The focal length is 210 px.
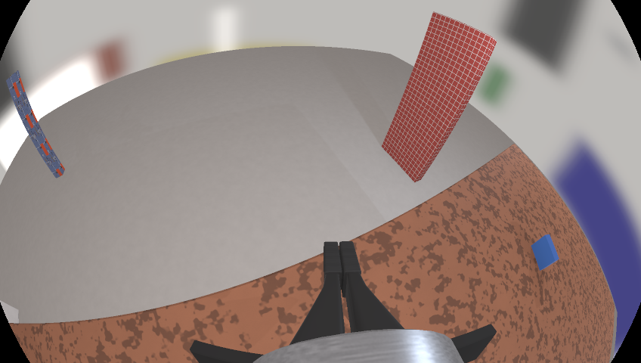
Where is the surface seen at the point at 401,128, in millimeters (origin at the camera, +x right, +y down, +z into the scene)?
(635, -421, 1566)

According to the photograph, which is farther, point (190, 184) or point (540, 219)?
point (190, 184)

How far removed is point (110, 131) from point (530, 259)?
290.2 cm

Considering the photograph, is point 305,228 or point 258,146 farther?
point 258,146

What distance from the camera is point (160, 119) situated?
1.654 meters

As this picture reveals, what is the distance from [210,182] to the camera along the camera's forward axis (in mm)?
1279

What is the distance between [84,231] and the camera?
782 mm

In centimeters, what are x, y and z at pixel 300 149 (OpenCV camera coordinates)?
(-15.5, -24.8, 162.9)

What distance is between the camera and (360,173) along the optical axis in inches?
61.32

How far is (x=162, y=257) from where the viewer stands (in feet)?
2.915

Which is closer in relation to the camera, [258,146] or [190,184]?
[190,184]

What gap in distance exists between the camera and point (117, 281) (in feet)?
2.306

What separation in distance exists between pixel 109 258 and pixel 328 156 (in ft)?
5.593

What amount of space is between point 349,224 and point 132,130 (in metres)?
2.190

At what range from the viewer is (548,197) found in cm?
29.8

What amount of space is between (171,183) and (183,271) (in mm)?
646

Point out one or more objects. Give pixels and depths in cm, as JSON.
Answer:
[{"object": "block", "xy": [544, 252], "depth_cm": 16.9}]

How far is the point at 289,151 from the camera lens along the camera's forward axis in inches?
62.66
